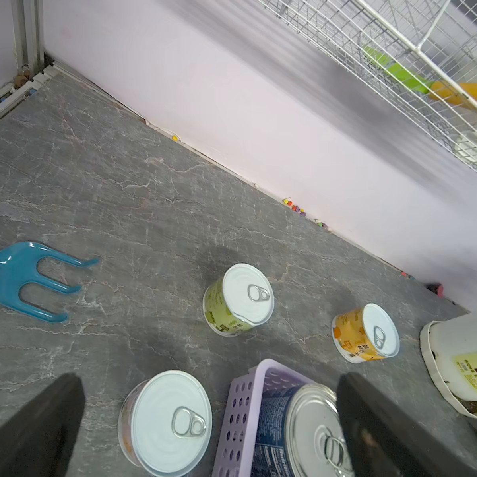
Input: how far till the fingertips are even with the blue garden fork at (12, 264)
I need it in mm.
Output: ~183 mm
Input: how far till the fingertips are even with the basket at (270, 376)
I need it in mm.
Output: ~136 mm
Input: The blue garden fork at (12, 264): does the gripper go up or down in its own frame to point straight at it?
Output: Down
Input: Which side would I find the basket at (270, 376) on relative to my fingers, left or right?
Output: Right
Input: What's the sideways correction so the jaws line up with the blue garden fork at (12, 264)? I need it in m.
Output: Left by 0.209 m
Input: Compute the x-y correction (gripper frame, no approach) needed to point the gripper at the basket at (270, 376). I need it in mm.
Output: Right by 71 mm; down by 176 mm
